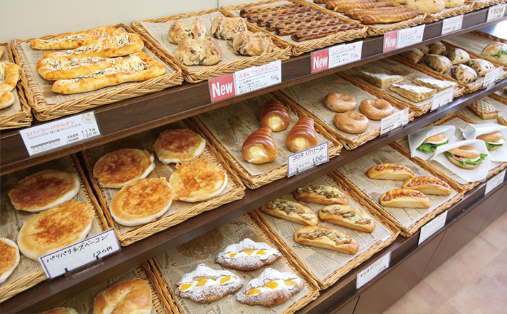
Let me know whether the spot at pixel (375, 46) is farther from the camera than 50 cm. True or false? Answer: true
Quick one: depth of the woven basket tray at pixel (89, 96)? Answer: about 64.3 cm
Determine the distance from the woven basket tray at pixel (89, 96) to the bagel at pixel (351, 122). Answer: about 61.5 cm
